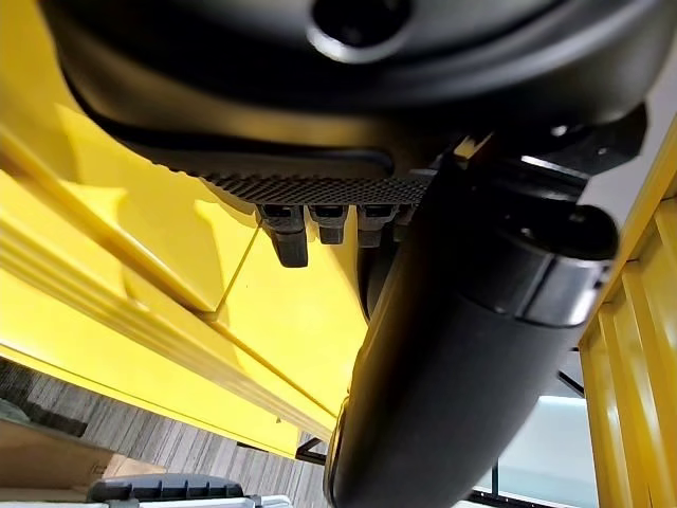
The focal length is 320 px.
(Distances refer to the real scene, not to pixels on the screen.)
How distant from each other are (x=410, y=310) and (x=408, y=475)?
0.048 m

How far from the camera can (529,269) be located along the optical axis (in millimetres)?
56

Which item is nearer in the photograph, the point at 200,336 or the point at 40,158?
the point at 40,158

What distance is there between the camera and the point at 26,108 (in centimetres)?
9.2

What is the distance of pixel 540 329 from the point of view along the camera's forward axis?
0.060 meters

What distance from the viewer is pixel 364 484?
91mm

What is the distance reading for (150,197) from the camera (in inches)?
4.44

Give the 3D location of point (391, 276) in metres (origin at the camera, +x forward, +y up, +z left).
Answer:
(0.076, -0.002, -0.009)

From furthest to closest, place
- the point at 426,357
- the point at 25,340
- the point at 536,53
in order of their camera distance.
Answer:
the point at 25,340 > the point at 426,357 > the point at 536,53

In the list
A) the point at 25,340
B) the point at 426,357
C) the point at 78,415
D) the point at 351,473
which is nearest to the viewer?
the point at 426,357

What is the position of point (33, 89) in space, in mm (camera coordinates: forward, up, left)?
(93, 53, 96)

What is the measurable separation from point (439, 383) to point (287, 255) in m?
0.099

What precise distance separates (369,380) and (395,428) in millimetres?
13

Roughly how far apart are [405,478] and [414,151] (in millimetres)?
81

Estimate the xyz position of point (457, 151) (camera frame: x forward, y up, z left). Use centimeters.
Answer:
(6.2, 2.2, -2.0)

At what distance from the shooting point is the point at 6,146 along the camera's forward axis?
0.087 m

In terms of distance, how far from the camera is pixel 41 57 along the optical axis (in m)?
0.095

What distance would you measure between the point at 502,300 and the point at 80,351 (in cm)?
54.5

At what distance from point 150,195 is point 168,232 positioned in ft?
0.048

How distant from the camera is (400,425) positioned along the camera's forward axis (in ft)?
0.257

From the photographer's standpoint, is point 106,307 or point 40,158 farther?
point 106,307

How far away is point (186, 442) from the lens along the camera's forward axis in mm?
889
